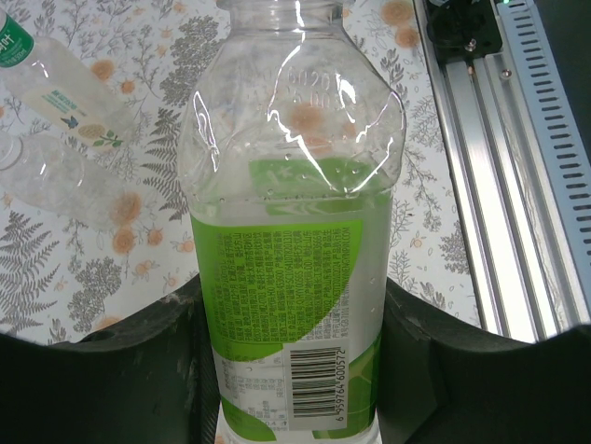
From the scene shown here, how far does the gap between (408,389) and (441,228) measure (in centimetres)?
31.1

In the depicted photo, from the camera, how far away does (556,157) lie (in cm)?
36.9

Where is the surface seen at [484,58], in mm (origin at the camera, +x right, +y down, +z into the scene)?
(215, -186, 414)

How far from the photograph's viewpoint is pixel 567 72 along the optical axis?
392 millimetres

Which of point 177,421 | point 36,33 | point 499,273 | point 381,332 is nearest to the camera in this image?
point 177,421

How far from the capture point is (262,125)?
7.8 cm

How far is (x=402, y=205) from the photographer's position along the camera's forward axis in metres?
0.381

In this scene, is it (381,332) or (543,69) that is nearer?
(381,332)

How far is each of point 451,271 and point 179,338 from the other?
0.327 metres

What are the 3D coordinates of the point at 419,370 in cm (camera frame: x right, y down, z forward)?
(2.6, 3.1, 7.7)

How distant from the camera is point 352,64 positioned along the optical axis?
0.082 meters

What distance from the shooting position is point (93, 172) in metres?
0.371

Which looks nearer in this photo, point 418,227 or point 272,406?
point 272,406

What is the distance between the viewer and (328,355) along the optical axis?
3.67 inches

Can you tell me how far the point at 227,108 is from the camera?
81mm

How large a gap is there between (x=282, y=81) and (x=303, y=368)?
0.070 m

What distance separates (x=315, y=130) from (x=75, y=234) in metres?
0.449
